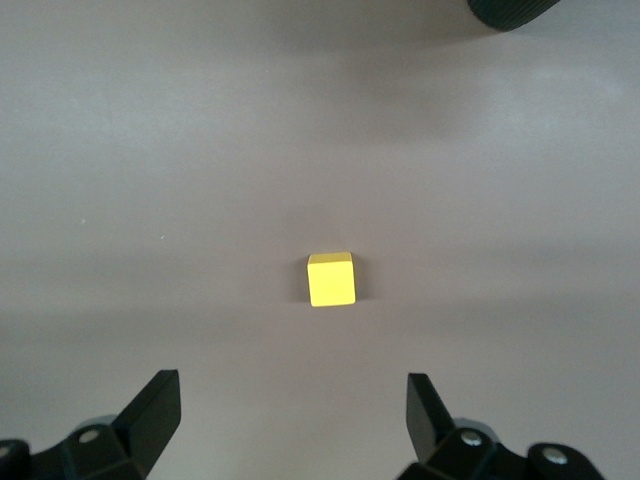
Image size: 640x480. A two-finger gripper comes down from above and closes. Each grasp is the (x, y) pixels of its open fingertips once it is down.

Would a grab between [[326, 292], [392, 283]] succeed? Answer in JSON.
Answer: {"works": false, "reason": "finger_hits_object"}

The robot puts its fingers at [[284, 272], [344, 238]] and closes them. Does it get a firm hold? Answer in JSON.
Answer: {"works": false, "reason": "slips"}

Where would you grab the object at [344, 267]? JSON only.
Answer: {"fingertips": [[302, 278], [361, 273]]}

